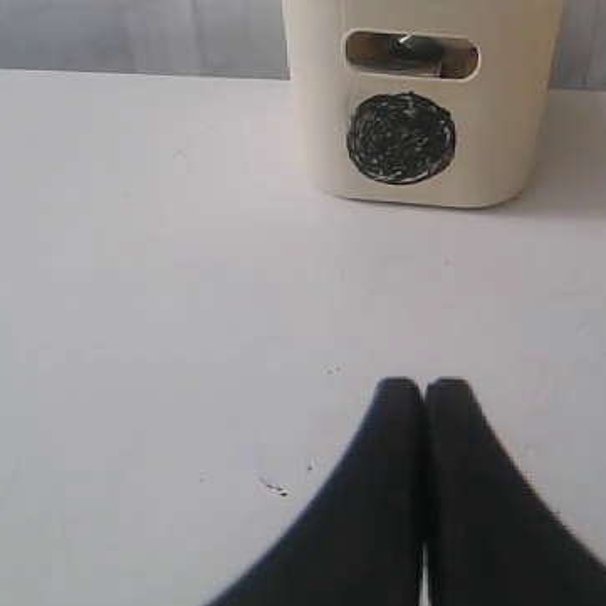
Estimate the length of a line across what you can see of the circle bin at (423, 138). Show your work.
Actual size ≈ 15.8 cm
Opposite edges: (287, 45), (551, 63)
Apparent size = √((551 − 287)² + (63 − 45)²) = 265 px
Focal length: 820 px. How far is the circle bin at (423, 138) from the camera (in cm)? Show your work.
Distance from the camera = focal length × actual size ÷ apparent size = 820 × 15.8 ÷ 265 = 48.9 cm
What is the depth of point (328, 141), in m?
0.517
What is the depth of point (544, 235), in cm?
51.6
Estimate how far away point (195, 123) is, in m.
0.637
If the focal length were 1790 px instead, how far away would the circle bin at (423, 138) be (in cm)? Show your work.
Distance from the camera = focal length × actual size ÷ apparent size = 1790 × 15.8 ÷ 265 = 106.7 cm
